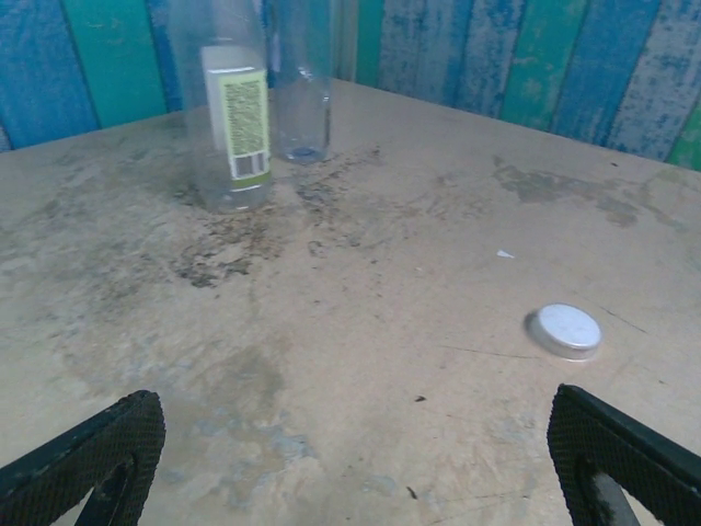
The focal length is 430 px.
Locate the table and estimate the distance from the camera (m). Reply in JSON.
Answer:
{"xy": [330, 330], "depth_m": 0.261}

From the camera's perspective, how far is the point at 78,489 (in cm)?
6.8

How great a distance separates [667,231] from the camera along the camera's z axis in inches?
15.33

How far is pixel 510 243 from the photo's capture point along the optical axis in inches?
13.96

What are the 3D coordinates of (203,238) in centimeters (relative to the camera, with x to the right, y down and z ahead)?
(-11.6, -2.0, 33.2)

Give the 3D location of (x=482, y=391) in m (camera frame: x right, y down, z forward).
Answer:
(0.070, 0.070, 0.231)

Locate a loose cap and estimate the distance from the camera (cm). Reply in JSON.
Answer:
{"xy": [564, 330], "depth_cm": 25.8}

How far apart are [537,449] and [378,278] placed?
146 millimetres

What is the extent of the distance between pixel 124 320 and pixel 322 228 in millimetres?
163

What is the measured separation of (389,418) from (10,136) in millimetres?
496

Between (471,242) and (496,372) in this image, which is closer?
(496,372)

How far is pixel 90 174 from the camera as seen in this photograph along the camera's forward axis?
407 mm

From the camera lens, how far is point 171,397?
21.6 centimetres

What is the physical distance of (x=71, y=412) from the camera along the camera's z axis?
0.205 m

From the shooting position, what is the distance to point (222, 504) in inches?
6.93

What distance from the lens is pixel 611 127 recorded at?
604mm

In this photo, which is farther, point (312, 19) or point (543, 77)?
point (543, 77)

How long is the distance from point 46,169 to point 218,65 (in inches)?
9.46

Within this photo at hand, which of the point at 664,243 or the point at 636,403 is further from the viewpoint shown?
the point at 664,243
